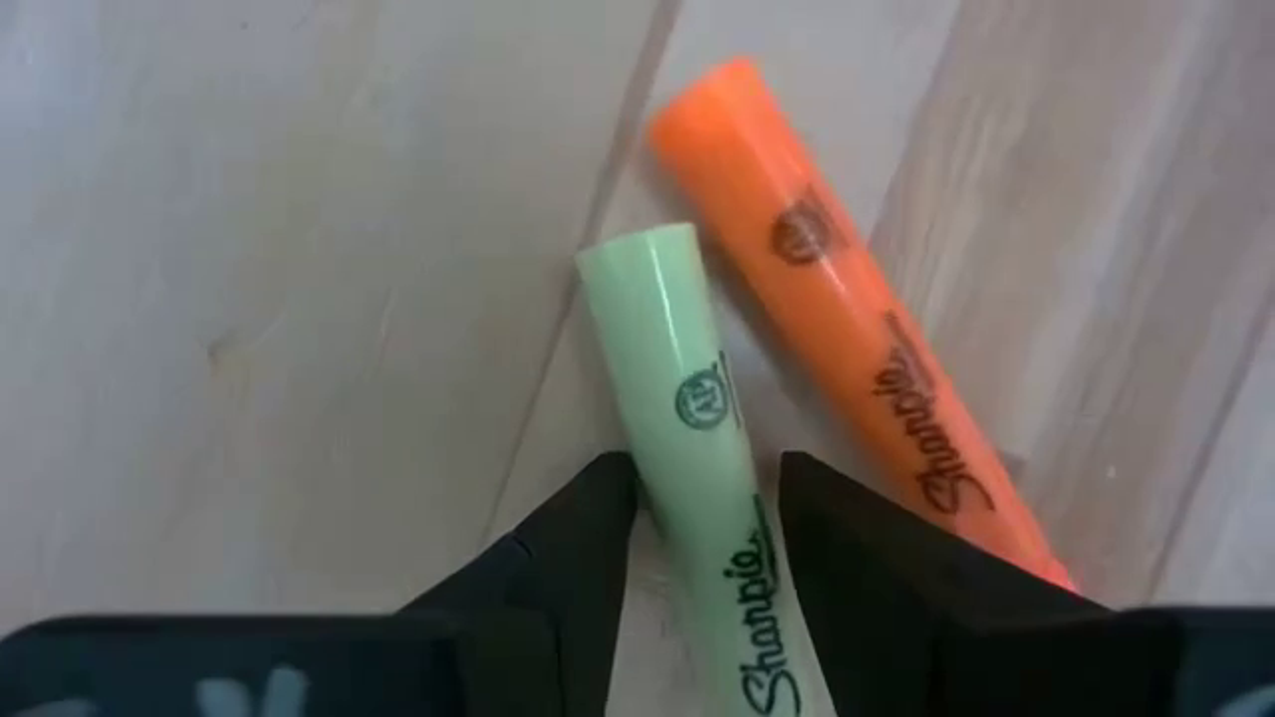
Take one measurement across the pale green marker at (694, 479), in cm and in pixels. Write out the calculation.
Physical size ≈ 1.5 cm
Edges: (649, 492), (752, 464)
Apparent size = √((752 − 649)² + (492 − 464)²) = 107 px
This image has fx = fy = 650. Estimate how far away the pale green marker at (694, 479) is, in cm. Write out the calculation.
Distance from the camera = focal length × physical size / apparent size = 650 × 1.5 / 107 = 9.1 cm
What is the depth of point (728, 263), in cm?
9.8
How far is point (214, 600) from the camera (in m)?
0.095
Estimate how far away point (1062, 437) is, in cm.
10.7
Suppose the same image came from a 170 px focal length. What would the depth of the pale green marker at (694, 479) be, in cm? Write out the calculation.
Distance from the camera = focal length × physical size / apparent size = 170 × 1.5 / 107 = 2.4 cm
